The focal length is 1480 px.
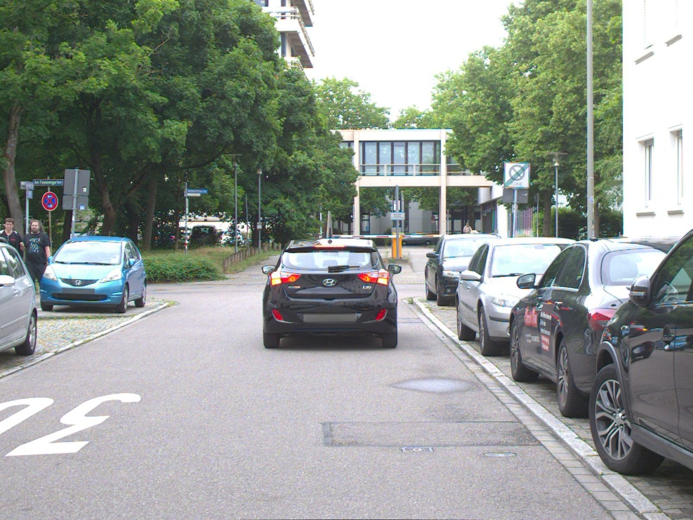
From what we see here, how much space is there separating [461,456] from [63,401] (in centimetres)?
526

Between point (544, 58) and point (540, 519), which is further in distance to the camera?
point (544, 58)

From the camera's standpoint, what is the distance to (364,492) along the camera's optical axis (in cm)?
882

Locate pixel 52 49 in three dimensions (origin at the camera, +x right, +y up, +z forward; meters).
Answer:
(-9.61, 6.83, 48.55)

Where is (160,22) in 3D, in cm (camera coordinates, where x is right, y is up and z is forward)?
(-611, 773, 4858)

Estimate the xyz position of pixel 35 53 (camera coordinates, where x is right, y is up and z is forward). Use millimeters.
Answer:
(-9981, 6581, 47615)

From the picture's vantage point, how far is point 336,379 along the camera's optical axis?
15411 millimetres

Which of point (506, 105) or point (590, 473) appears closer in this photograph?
point (590, 473)

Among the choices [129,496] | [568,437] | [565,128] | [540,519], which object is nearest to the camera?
[540,519]

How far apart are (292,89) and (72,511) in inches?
2004

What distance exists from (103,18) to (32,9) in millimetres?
11192

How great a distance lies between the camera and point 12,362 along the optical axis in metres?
19.0

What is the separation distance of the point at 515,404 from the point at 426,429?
212 centimetres

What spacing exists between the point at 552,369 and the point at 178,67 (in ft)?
135

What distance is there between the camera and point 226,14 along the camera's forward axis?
5399cm

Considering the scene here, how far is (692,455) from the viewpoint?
7.81 metres

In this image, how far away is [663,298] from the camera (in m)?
8.54

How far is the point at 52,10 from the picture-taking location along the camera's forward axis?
1882 inches

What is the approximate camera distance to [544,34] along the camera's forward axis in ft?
235

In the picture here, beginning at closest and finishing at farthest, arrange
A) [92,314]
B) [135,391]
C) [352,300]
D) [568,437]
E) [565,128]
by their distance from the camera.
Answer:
[568,437] < [135,391] < [352,300] < [92,314] < [565,128]

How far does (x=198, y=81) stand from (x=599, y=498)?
44.7 meters

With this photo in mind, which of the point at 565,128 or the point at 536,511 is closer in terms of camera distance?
the point at 536,511

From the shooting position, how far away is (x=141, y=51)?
51659mm
